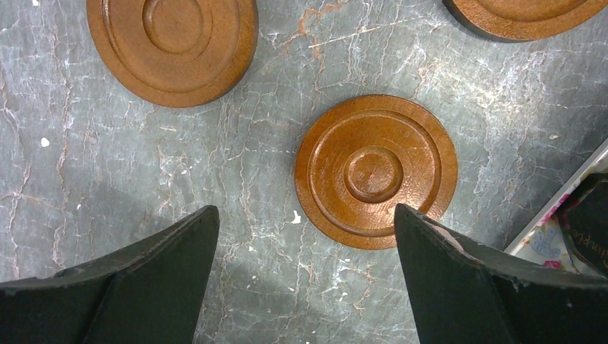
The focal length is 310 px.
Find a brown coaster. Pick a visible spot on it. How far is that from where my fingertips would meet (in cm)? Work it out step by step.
Where the fingertips would meet: pixel (304, 211), depth ≈ 14.9 cm
Brown coaster: pixel (376, 161), depth ≈ 21.1 cm
Ahead = object depth − fingertip depth = 21.1 − 14.9 = 6.2 cm
Right of the fingertips ≈ 4.8 cm
Down from the fingertips ≈ -2.6 cm
Total distance = √(ahead² + right² + down²) = √(6.2² + 4.8² + (-2.6)²) = 8.3 cm
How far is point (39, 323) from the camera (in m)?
0.05
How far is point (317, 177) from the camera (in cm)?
21.5
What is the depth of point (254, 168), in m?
0.23
